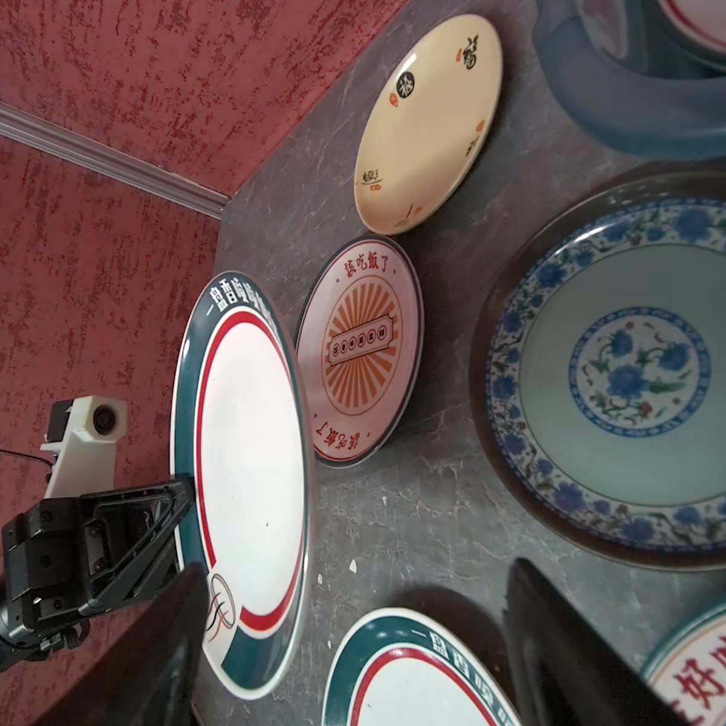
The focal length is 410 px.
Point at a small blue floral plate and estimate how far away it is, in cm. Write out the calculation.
Location: (695, 370)
Edge pixels: (693, 172), (693, 567)
Size in the image = 567 - 172 = 395 px
Actual size ≈ 14.2 cm
Distance from the camera = focal length · actual size / size in the image = 410 · 14.2 / 395 = 14.7 cm
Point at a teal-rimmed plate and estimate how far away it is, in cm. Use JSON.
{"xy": [238, 403], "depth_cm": 22.0}
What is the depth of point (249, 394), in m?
0.21
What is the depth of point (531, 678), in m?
0.07
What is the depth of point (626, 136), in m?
0.12
